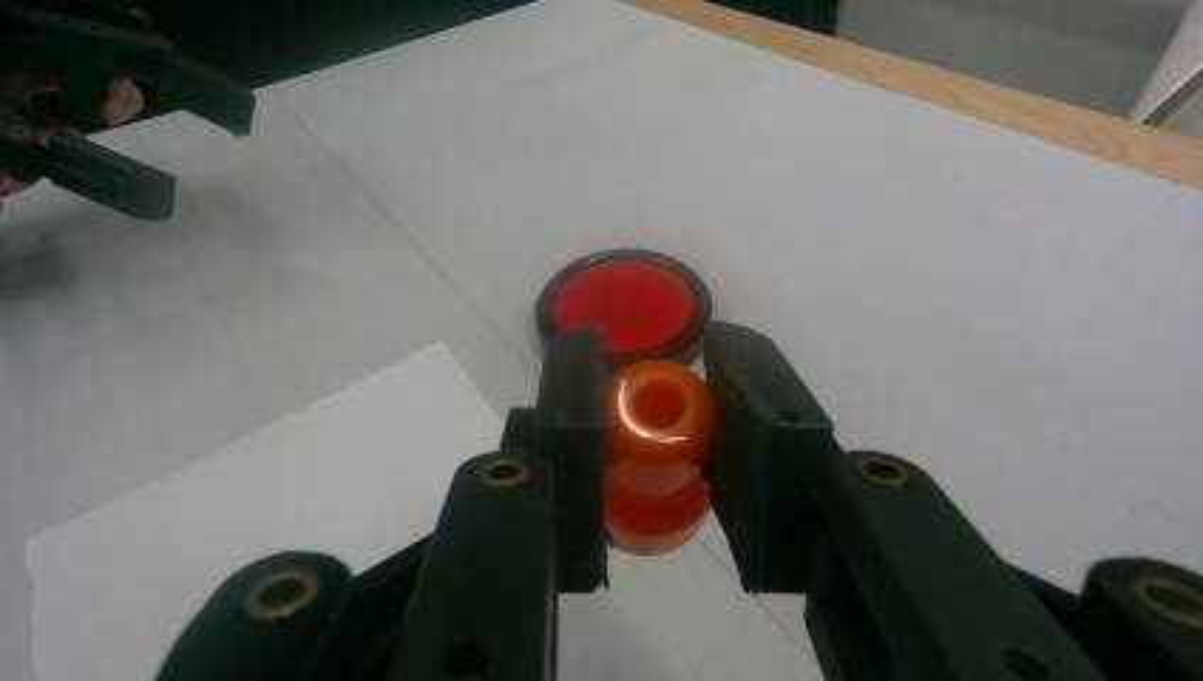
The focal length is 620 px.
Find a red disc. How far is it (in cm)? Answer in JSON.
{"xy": [625, 305], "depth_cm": 24.3}
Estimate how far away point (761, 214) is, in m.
0.301
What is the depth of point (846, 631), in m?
0.065
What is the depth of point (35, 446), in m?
0.231
